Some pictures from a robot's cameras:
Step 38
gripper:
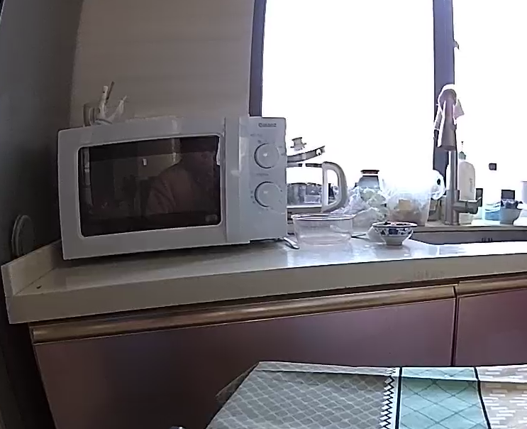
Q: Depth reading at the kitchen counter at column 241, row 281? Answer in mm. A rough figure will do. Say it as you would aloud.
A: six hundred seventy-one millimetres
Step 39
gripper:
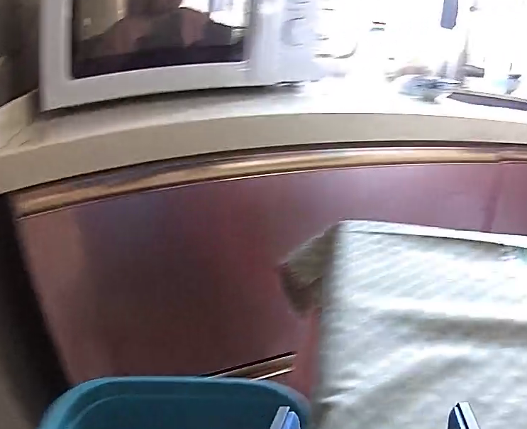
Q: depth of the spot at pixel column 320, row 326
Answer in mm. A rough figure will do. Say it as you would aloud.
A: two hundred fifty-five millimetres
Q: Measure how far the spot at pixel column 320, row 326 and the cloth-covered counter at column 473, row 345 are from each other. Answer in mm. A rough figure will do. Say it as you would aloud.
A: ninety-three millimetres
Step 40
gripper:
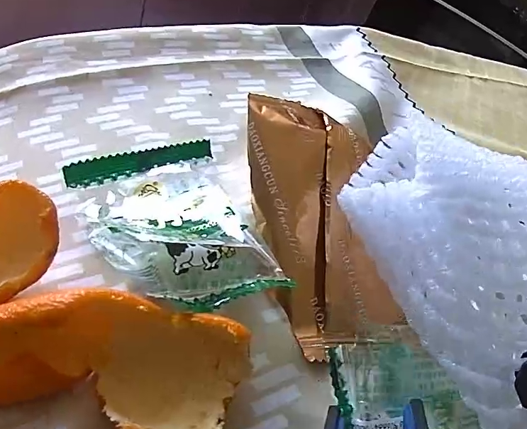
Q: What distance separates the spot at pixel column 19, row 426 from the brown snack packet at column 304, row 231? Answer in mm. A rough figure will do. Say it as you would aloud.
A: one hundred ten millimetres
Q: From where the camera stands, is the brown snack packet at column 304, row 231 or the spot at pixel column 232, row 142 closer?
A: the brown snack packet at column 304, row 231
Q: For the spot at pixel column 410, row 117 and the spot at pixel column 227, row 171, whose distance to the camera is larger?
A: the spot at pixel column 410, row 117
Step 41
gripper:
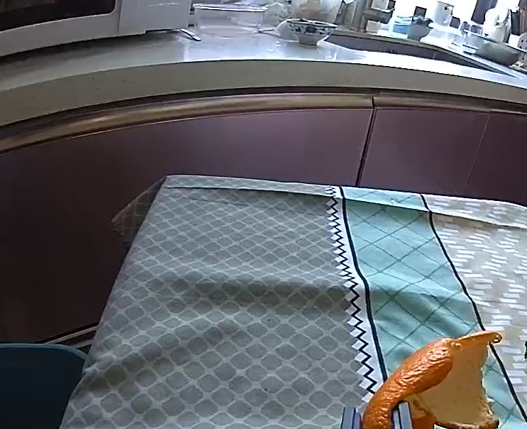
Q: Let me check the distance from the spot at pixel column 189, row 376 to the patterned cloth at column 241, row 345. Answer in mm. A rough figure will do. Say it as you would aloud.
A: thirty-eight millimetres
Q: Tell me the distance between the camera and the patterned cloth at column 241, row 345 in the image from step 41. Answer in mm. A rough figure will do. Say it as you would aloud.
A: two hundred forty-five millimetres
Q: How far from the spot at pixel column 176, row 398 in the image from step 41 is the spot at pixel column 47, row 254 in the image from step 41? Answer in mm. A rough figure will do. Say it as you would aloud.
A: four hundred nineteen millimetres
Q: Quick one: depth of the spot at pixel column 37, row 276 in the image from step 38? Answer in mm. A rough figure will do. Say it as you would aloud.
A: seven hundred fourteen millimetres
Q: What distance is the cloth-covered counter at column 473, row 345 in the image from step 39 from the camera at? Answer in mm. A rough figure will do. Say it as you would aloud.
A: two hundred twenty-six millimetres
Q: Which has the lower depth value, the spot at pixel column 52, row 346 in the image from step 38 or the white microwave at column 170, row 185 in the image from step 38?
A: the spot at pixel column 52, row 346 in the image from step 38
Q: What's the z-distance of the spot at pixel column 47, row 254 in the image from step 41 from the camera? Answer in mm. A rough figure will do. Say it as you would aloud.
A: five hundred forty-three millimetres
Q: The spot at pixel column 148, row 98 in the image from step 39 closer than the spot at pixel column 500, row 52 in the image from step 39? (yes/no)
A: yes
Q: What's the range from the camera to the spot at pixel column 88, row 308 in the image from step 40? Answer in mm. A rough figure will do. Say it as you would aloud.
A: one hundred seven millimetres
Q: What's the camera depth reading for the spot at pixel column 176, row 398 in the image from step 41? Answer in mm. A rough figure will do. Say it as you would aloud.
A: two hundred nine millimetres
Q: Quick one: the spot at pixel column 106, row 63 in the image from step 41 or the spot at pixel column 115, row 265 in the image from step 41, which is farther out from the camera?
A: the spot at pixel column 115, row 265 in the image from step 41
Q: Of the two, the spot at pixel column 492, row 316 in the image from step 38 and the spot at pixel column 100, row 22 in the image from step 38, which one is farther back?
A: the spot at pixel column 100, row 22 in the image from step 38
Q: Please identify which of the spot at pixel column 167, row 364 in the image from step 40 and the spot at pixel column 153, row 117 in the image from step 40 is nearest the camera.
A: the spot at pixel column 167, row 364 in the image from step 40
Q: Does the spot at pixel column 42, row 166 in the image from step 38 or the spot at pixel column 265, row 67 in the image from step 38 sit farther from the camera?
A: the spot at pixel column 265, row 67 in the image from step 38
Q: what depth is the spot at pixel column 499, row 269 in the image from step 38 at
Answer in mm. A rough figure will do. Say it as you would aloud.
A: seven hundred fifty-six millimetres
